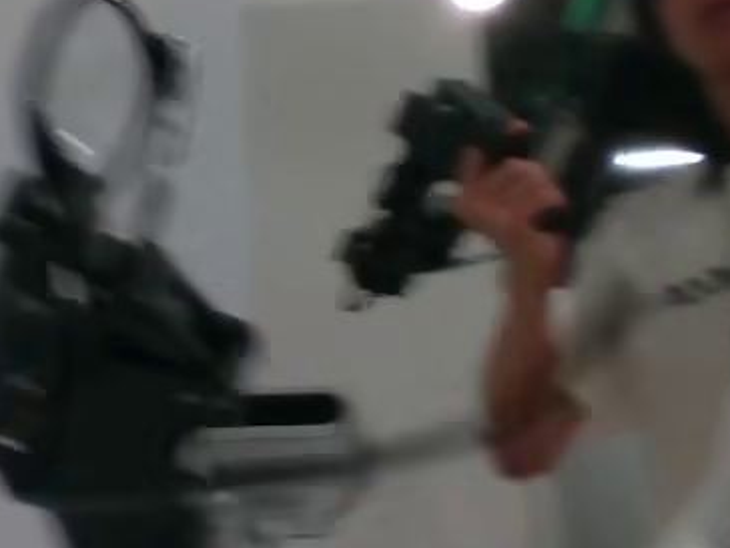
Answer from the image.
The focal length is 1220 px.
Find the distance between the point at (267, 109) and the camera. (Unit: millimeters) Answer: approx. 1969 millimeters
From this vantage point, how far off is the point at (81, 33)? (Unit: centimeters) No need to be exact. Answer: approx. 98 centimeters
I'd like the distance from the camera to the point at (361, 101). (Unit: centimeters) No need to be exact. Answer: approx. 197 centimeters
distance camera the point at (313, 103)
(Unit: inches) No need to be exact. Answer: approx. 78 inches
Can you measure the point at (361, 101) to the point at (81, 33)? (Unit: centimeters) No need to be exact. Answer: approx. 102 centimeters
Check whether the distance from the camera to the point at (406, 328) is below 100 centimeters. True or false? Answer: false
